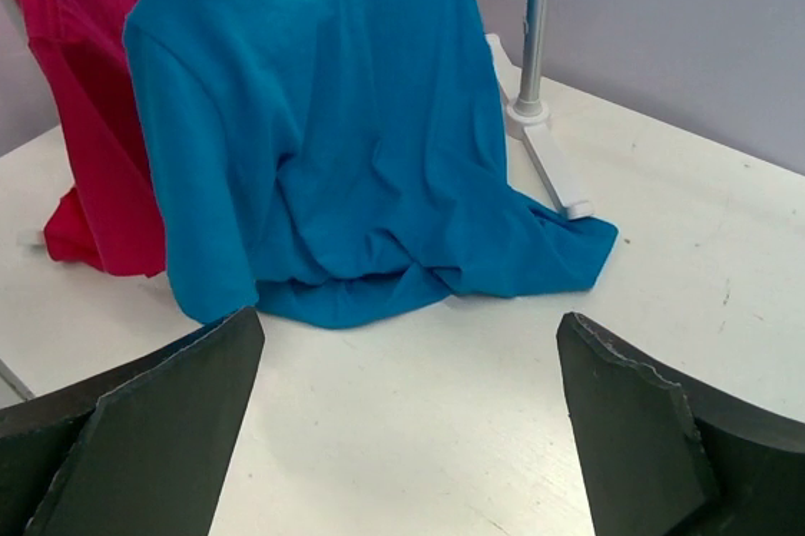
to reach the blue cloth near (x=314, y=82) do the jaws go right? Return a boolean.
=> False
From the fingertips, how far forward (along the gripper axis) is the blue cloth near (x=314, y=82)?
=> Approx. 300mm
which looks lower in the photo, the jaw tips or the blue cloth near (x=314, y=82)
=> The jaw tips
